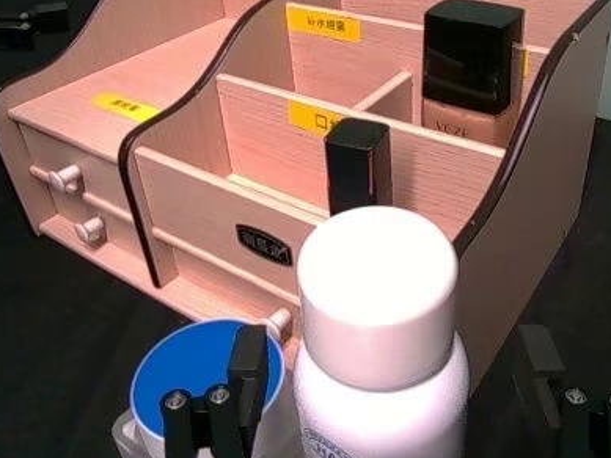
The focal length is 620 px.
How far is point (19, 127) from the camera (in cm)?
34.7
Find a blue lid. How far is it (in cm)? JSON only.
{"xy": [190, 359], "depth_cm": 22.5}
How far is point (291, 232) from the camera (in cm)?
24.4
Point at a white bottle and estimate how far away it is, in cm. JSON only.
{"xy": [379, 367], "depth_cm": 12.9}
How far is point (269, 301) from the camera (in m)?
0.28
